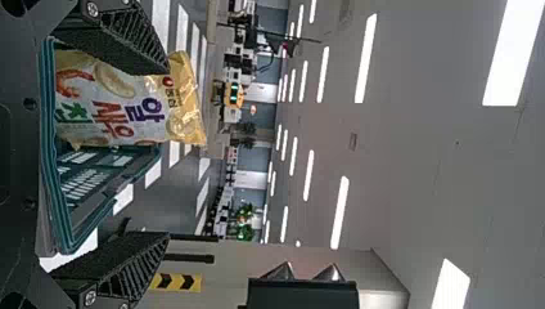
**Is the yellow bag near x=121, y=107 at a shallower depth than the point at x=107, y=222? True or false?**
True.

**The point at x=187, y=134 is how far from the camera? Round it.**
47 centimetres.

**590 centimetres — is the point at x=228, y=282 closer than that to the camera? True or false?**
True.

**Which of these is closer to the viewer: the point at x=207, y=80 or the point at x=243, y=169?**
The point at x=207, y=80.

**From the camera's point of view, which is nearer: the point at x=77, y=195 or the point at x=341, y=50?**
The point at x=77, y=195.

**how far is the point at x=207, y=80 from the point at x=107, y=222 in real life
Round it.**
460 centimetres.

